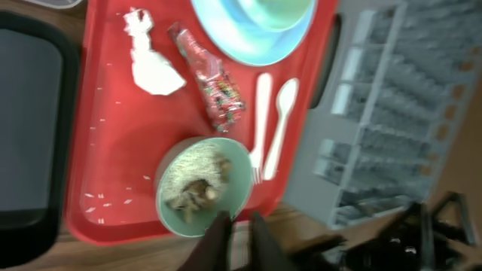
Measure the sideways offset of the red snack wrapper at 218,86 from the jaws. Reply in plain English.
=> Lining my fingers up with the red snack wrapper at 218,86 takes a sideways move of 2.6 cm left.
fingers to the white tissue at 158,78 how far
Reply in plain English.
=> The white tissue at 158,78 sits 17.4 cm from the gripper's fingertips.
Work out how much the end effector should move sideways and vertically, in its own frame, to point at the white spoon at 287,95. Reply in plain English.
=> The alignment correction needed for the white spoon at 287,95 in the end effector's frame is 6.7 cm right and 3.0 cm down.
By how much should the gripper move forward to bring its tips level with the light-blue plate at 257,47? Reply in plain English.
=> The remaining forward travel before the fingers are even with the light-blue plate at 257,47 is 25.1 cm.
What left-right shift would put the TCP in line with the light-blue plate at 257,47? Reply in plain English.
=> The left/right gap between the gripper fingers and the light-blue plate at 257,47 measures 2.0 cm right.
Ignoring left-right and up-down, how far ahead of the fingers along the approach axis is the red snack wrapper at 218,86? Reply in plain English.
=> For the fingertips to be even with the red snack wrapper at 218,86, the arm must advance 21.5 cm.
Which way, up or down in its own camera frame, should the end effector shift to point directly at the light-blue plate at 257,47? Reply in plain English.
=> In this camera frame, the fingers aim at the light-blue plate at 257,47 once they move up.
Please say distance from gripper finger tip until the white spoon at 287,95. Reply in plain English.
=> The gap from the gripper tips to the white spoon at 287,95 is around 28.2 cm.
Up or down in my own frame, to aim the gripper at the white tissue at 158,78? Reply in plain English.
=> For pointing at the white tissue at 158,78, the required vertical shift in gripper coordinates is up.
